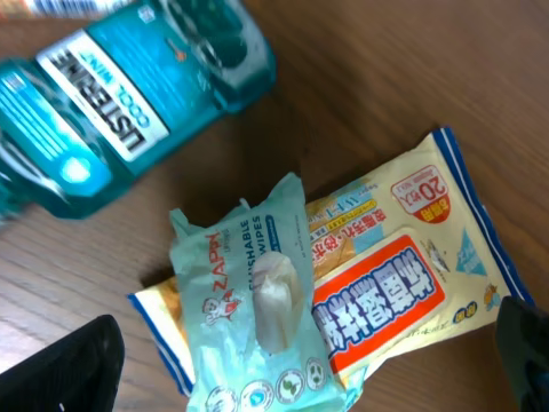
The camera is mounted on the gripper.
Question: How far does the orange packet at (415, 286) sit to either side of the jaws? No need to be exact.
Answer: Right 7 cm.

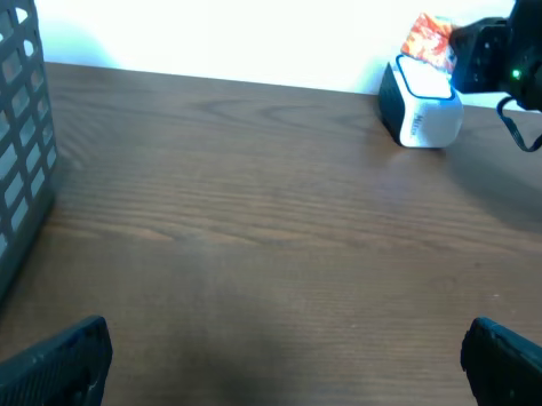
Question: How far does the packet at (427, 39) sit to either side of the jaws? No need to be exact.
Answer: Right 17 cm.

